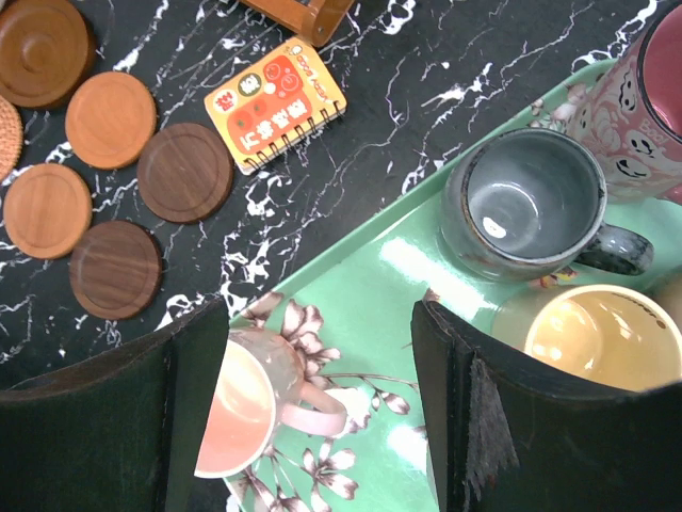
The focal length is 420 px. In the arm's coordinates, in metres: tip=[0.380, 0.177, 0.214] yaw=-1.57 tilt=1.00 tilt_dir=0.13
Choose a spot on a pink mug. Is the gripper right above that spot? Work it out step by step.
Pink mug: pixel (254, 356)
Where the gripper would land: (370, 306)
Error right in the picture ≈ -0.064 m
Error up in the picture ≈ -0.032 m
Picture right, in the arm's axes = (cos(yaw), sin(yaw)) = (cos(-1.57), sin(-1.57)) = (0.001, -1.000)
Picture up, in the arm's axes = (-sin(yaw), cos(yaw)) = (1.000, 0.001)
Move = error right × picture right + error up × picture up = -0.064 × (0.001, -1.000) + (-0.032) × (1.000, 0.001) = (-0.032, 0.064) m
Goal = tip + move = (0.380, 0.177) + (-0.032, 0.064) = (0.348, 0.241) m
Distance to move = √((-0.032)² + 0.064²) = 0.072 m
Lined up (within 0.02 m)? 0.072 ≥ 0.02, so no
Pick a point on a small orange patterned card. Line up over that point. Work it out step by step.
Small orange patterned card: pixel (285, 96)
Where the gripper would land: (370, 306)
Error right in the picture ≈ -0.069 m
Error up in the picture ≈ 0.173 m
Picture right, in the arm's axes = (cos(yaw), sin(yaw)) = (cos(-1.57), sin(-1.57)) = (0.001, -1.000)
Picture up, in the arm's axes = (-sin(yaw), cos(yaw)) = (1.000, 0.001)
Move = error right × picture right + error up × picture up = -0.069 × (0.001, -1.000) + 0.173 × (1.000, 0.001) = (0.173, 0.069) m
Goal = tip + move = (0.380, 0.177) + (0.173, 0.069) = (0.553, 0.246) m
Distance to move = √(0.173² + 0.069²) = 0.186 m
Lined up before the move (within 0.02 m)? 0.186 ≥ 0.02, so no
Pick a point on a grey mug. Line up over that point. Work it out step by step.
Grey mug: pixel (524, 197)
Where the gripper would land: (370, 306)
Error right in the picture ≈ 0.117 m
Error up in the picture ≈ 0.080 m
Picture right, in the arm's axes = (cos(yaw), sin(yaw)) = (cos(-1.57), sin(-1.57)) = (0.001, -1.000)
Picture up, in the arm's axes = (-sin(yaw), cos(yaw)) = (1.000, 0.001)
Move = error right × picture right + error up × picture up = 0.117 × (0.001, -1.000) + 0.080 × (1.000, 0.001) = (0.080, -0.117) m
Goal = tip + move = (0.380, 0.177) + (0.080, -0.117) = (0.460, 0.060) m
Distance to move = √(0.080² + (-0.117)²) = 0.142 m
Lined up before the move (within 0.02 m)? 0.142 ≥ 0.02, so no
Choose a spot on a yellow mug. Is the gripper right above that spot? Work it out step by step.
Yellow mug: pixel (607, 335)
Where the gripper would land: (370, 306)
Error right in the picture ≈ 0.165 m
Error up in the picture ≈ -0.020 m
Picture right, in the arm's axes = (cos(yaw), sin(yaw)) = (cos(-1.57), sin(-1.57)) = (0.001, -1.000)
Picture up, in the arm's axes = (-sin(yaw), cos(yaw)) = (1.000, 0.001)
Move = error right × picture right + error up × picture up = 0.165 × (0.001, -1.000) + (-0.020) × (1.000, 0.001) = (-0.020, -0.165) m
Goal = tip + move = (0.380, 0.177) + (-0.020, -0.165) = (0.360, 0.012) m
Distance to move = √((-0.020)² + (-0.165)²) = 0.166 m
Lined up (within 0.02 m)? 0.166 ≥ 0.02, so no
